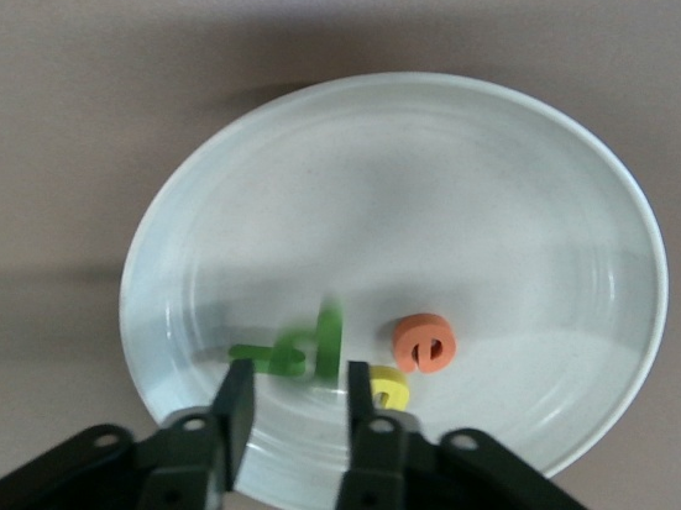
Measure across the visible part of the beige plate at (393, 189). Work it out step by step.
Actual size ≈ 19.1 cm
Edge pixels: (120, 325), (662, 246)
Size in pixels = √((662 - 120)² + (325 - 246)²) = 548 px
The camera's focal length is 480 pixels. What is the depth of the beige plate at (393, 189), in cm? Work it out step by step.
Distance from the camera = focal length · actual size / size in pixels = 480 · 19.1 / 548 = 16.7 cm
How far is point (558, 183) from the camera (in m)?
0.17
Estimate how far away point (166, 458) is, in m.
0.10
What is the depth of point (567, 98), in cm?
16.6
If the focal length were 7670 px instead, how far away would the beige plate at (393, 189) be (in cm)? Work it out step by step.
Distance from the camera = focal length · actual size / size in pixels = 7670 · 19.1 / 548 = 267.3 cm
